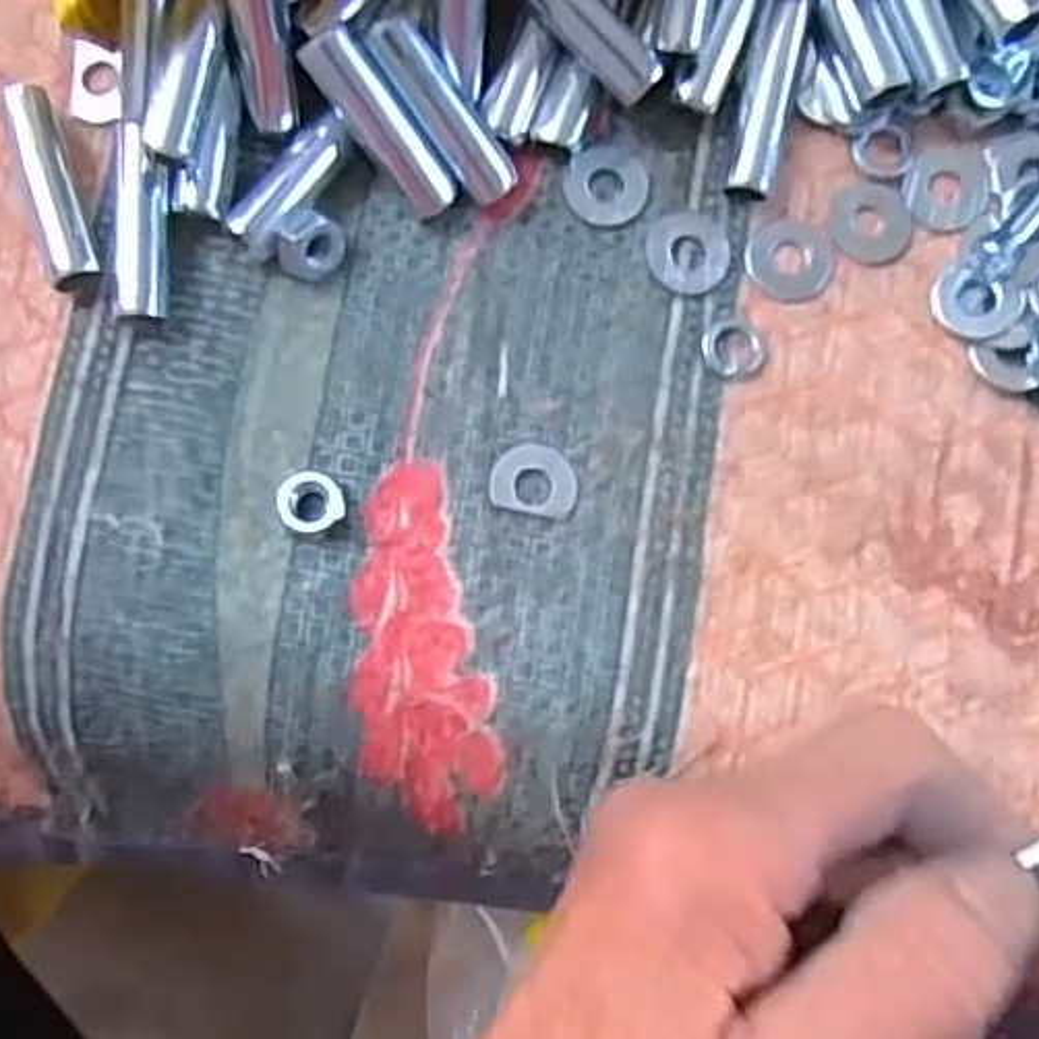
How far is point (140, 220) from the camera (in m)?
0.24
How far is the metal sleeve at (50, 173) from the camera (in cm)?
24.8
